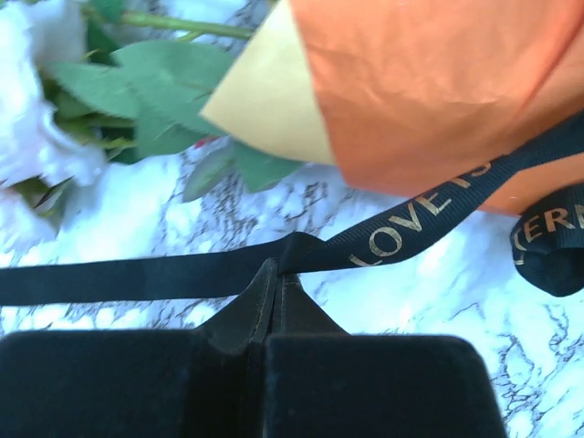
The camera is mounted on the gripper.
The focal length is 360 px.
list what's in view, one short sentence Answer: Pale flowers with green leaves, an orange and cream wrap, a black ribbon with lettering, a marble-patterned surface and the gripper jaws.
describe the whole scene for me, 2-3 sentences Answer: A dark two-jawed gripper is at the bottom of the view, with its tips at a black ribbon that runs across a white marble-patterned surface. The ribbon has gold lettering on its right-hand part, including the word LOVE. Pale flowers with green leaves are at the upper left, and an orange sheet-like wrap with a cream section is at the upper right.
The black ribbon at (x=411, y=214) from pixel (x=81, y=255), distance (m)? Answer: The Euclidean distance from the black ribbon at (x=411, y=214) to pixel (x=81, y=255) measures 0.189 metres.
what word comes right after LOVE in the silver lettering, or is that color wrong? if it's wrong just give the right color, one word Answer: Gold
